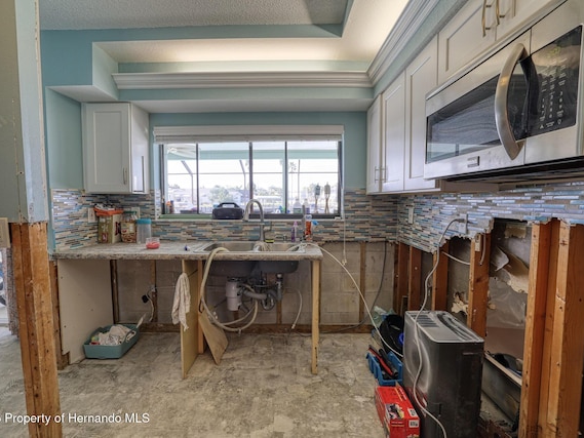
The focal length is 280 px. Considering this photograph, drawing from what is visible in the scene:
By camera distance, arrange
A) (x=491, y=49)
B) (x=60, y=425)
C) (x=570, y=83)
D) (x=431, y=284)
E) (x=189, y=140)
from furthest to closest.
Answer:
(x=189, y=140) > (x=431, y=284) > (x=60, y=425) > (x=491, y=49) > (x=570, y=83)

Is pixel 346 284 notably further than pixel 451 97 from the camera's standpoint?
Yes

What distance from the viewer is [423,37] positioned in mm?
1445

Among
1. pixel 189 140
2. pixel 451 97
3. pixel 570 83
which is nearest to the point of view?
pixel 570 83

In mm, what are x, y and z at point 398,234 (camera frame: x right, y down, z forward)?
(998, 143, 2574)

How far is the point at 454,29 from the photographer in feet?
3.95

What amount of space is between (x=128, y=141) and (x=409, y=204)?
2456mm

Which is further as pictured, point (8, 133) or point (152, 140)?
point (152, 140)

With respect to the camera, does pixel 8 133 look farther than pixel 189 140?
No

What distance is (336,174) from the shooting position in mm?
2776

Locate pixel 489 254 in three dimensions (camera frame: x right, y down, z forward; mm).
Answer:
(1111, 202, 1553)

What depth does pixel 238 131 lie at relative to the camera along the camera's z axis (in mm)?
2589

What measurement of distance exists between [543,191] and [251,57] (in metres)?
2.22

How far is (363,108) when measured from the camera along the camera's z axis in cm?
250

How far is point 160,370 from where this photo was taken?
6.83 feet

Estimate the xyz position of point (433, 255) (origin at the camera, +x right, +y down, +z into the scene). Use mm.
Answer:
(1074, 280, 2088)

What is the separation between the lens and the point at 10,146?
1128mm

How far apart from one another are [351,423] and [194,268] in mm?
1511

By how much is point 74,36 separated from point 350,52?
6.86 ft

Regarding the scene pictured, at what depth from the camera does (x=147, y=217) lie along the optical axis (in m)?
2.65

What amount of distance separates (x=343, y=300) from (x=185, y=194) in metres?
1.89

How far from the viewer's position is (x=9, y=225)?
117cm

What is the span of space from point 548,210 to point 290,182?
1973 millimetres
